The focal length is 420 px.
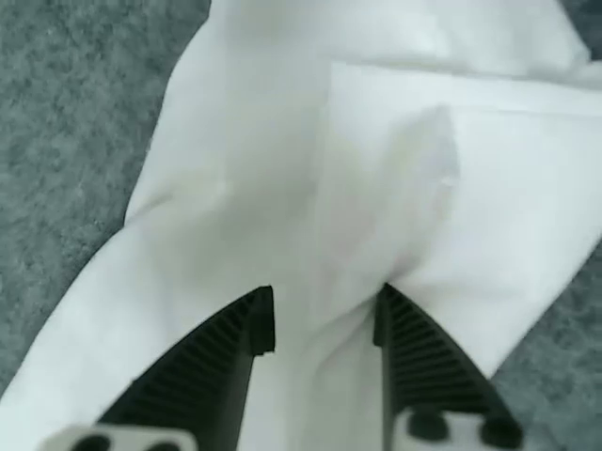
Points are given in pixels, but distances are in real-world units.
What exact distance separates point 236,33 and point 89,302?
10.4 centimetres

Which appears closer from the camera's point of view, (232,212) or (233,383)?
(233,383)

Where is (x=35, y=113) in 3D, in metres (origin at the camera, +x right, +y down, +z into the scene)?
(-0.092, -0.040, 0.147)

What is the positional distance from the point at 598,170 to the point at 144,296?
0.492ft

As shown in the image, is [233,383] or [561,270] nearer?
[233,383]

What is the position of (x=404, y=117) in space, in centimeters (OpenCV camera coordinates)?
(3.3, -3.4, 13.3)

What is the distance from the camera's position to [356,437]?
146mm

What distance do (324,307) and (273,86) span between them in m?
0.075

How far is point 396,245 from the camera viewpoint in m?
0.135

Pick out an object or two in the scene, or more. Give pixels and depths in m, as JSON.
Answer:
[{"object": "white shirt", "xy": [395, 169], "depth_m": 0.134}]

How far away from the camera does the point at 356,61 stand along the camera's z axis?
13.6 centimetres

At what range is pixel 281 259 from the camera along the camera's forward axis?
14.4 cm

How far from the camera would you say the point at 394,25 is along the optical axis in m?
0.133

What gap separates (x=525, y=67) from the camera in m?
0.129

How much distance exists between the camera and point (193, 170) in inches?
5.70

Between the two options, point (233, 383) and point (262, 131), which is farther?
point (262, 131)

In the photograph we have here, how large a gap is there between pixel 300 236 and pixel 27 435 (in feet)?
0.412

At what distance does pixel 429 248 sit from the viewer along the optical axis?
0.438 ft
